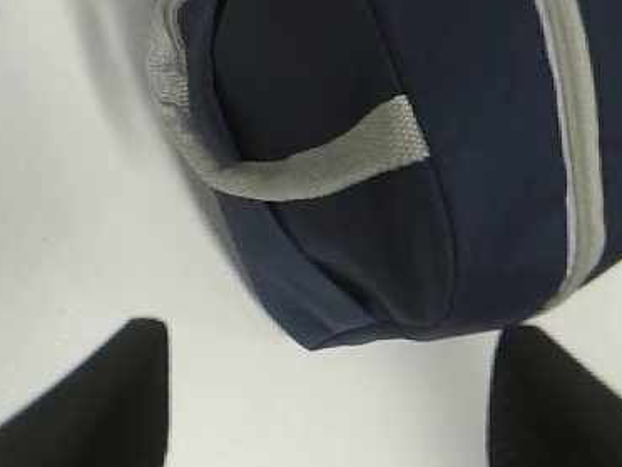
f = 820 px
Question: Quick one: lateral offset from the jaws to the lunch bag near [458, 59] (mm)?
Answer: Right 38 millimeters

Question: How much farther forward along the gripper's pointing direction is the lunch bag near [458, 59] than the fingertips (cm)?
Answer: 14 centimeters

